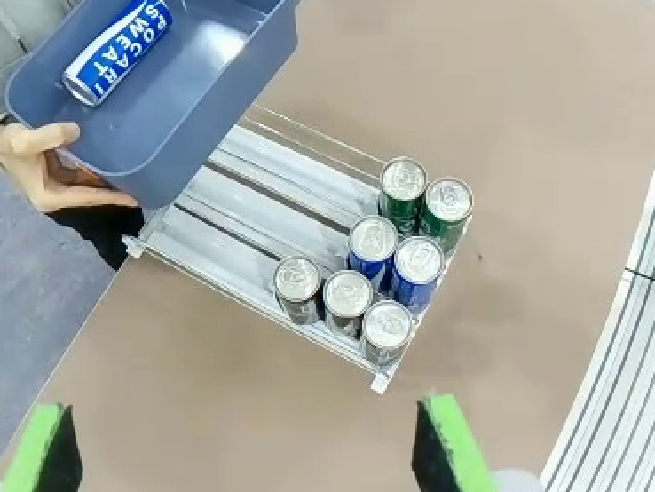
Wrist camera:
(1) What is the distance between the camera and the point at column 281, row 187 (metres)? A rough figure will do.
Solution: ~0.84 m
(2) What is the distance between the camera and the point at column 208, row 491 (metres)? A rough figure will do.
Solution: ~0.72 m
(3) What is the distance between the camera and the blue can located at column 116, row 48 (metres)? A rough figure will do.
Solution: ~0.61 m
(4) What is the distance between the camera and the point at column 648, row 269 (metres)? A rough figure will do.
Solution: ~0.93 m
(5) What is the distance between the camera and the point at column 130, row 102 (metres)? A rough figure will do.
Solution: ~0.64 m
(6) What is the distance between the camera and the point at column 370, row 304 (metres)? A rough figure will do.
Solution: ~0.66 m
